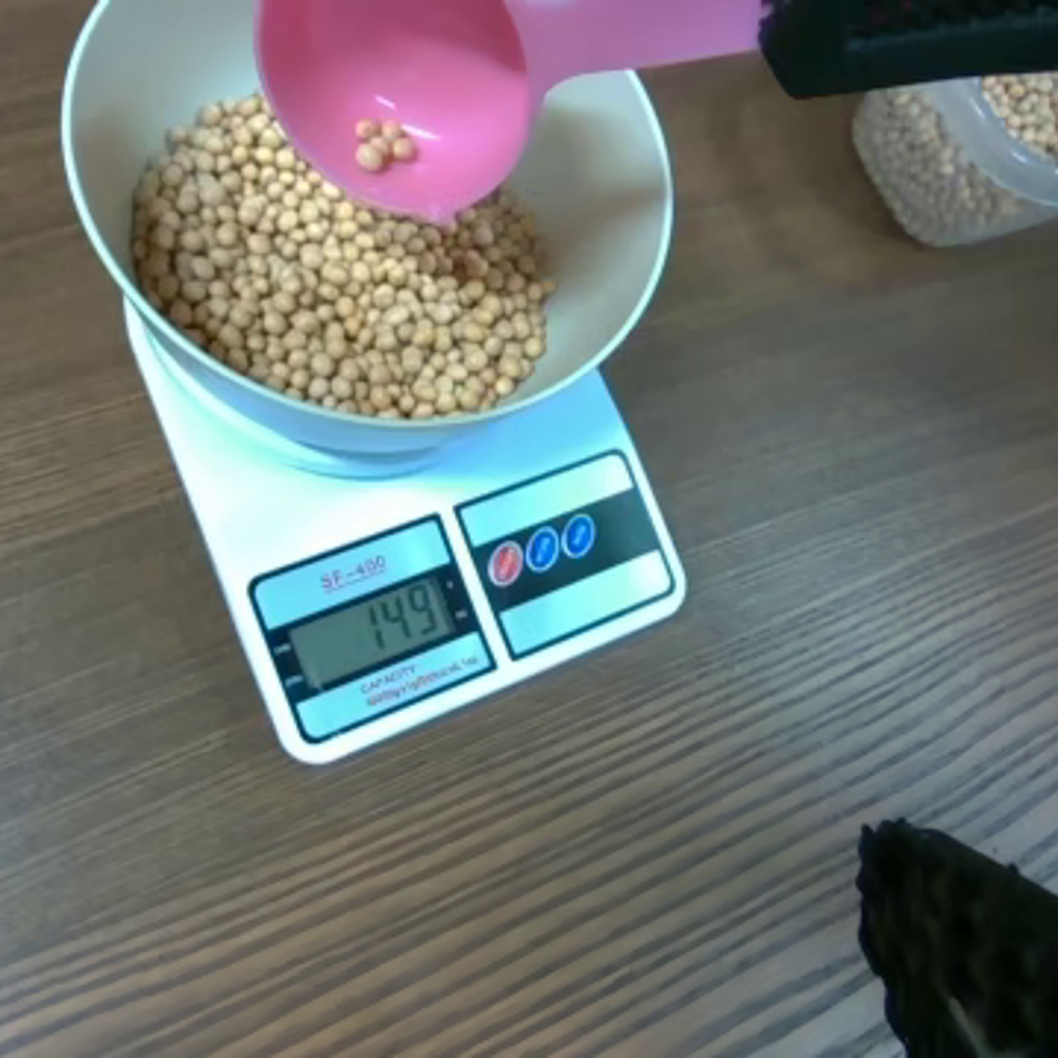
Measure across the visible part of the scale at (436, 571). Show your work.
Real size ~ 14.8 cm
Edges: (207, 542), (600, 385)
Apparent size = sqrt((600 - 207)**2 + (542 - 385)**2) = 423 px
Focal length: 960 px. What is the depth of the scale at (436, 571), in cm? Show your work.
Depth = focal length * real size / apparent size = 960 * 14.8 / 423 = 33.6 cm
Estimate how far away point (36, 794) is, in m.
0.290
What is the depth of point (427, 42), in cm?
22.8
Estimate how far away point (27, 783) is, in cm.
29.0
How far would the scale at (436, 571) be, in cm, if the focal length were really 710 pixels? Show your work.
Depth = focal length * real size / apparent size = 710 * 14.8 / 423 = 24.8 cm
